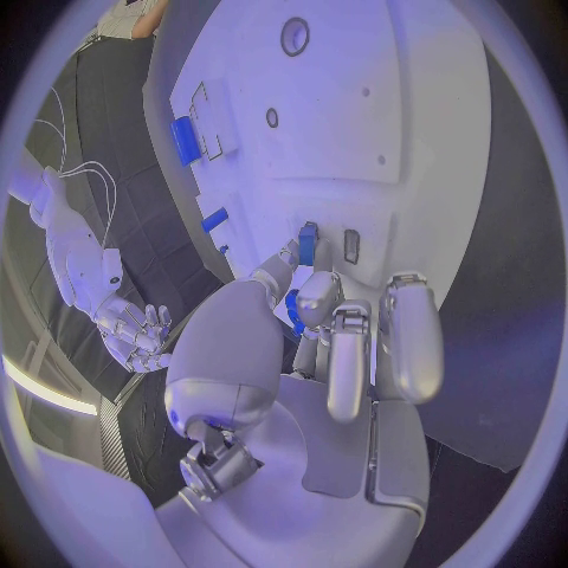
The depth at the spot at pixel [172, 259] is 0.993 m.
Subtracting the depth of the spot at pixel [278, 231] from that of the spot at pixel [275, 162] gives -0.052 m.
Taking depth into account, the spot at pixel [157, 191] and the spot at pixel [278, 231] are 1.119 m apart.
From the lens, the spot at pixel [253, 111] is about 0.107 m away.
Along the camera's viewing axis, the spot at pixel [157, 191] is 0.773 m out.
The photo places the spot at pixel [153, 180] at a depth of 0.731 m.
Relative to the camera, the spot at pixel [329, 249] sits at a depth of 0.123 m.
